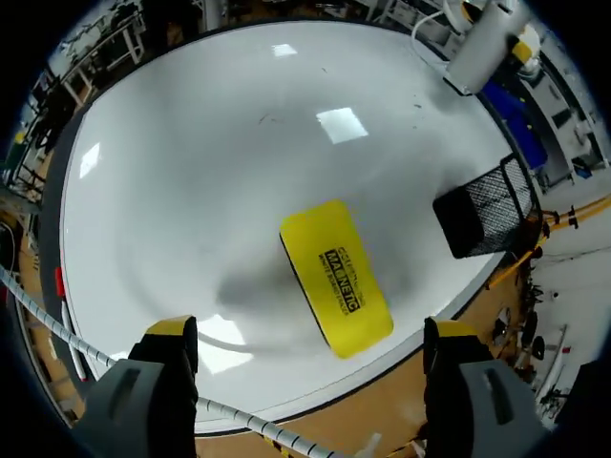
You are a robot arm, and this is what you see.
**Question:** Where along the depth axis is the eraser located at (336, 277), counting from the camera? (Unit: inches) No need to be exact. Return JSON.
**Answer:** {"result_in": 5}

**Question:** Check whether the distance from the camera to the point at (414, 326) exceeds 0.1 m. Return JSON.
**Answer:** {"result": true}

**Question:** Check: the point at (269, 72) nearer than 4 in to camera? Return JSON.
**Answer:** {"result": false}

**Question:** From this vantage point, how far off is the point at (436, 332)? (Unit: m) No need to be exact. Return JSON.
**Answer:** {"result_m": 0.08}

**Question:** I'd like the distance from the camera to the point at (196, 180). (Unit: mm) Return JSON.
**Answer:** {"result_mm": 157}

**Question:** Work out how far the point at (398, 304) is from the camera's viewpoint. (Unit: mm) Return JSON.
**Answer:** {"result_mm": 161}

